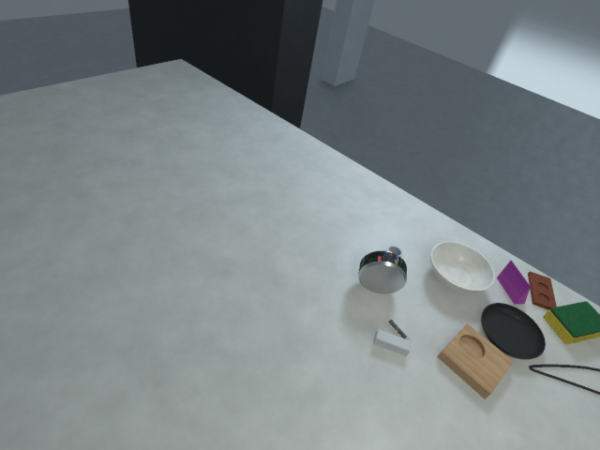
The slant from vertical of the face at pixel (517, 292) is 0°.
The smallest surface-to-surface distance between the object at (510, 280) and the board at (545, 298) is 1.7 cm.
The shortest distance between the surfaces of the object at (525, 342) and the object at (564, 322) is 4.4 cm.
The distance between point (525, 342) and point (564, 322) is 8.7 cm.
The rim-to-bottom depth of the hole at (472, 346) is 0.9 cm.
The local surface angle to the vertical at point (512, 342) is 90°.
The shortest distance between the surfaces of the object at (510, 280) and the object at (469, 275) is 3.6 cm.
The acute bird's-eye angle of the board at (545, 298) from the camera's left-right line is 71°.
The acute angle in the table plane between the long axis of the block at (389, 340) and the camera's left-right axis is 19°.
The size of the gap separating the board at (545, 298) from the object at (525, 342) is 5.9 cm.
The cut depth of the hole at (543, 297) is 0.4 cm.
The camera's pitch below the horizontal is 42°.
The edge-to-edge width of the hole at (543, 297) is 2.2 cm.
